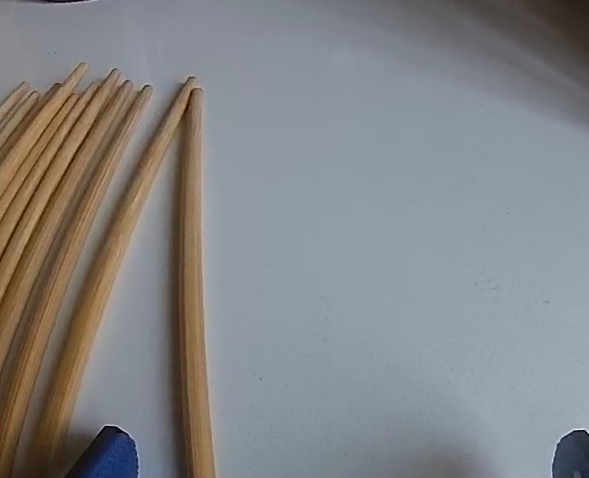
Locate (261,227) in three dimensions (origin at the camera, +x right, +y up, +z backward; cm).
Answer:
(-1.0, 0.4, -16.2)

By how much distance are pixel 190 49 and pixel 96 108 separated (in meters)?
0.06

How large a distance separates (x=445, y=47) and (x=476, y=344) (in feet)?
0.55

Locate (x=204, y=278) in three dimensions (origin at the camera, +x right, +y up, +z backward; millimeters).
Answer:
(-26, -11, -148)

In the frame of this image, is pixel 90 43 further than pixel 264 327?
Yes

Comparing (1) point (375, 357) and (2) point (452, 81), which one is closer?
(1) point (375, 357)

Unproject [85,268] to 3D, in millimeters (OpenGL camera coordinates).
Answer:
(-62, -8, -147)

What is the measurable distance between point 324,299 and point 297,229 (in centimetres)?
2.7

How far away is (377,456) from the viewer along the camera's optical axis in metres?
0.12

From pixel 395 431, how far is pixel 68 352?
86 mm

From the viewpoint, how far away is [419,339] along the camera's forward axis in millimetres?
139

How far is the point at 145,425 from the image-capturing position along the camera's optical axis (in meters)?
0.12

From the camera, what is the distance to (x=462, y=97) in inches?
8.57

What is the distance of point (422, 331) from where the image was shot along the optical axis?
141mm

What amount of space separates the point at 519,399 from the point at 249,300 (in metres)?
0.08

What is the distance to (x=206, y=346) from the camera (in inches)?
5.30

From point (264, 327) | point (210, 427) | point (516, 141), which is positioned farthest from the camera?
point (516, 141)

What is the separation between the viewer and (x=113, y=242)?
0.491 ft

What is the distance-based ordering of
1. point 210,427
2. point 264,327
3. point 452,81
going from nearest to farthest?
point 210,427 → point 264,327 → point 452,81

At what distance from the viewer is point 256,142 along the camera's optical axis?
187mm

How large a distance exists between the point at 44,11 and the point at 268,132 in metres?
0.18

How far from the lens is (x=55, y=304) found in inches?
5.34
